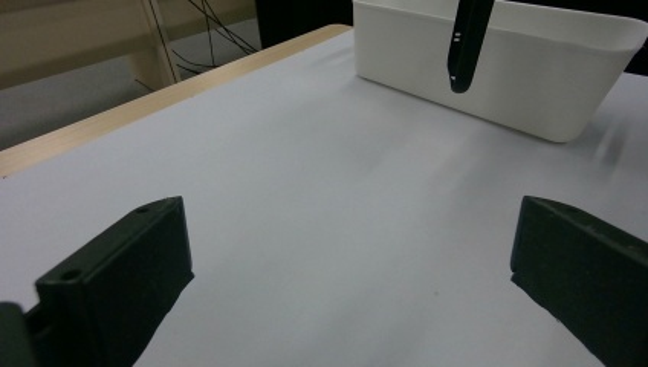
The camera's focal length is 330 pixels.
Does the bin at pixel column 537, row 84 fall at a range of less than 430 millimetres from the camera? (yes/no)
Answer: Yes
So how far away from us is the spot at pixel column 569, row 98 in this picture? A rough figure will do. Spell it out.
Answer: Two hundred ninety-five millimetres
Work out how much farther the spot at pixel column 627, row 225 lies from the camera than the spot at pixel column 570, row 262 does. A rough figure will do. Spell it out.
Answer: One hundred seventy-seven millimetres
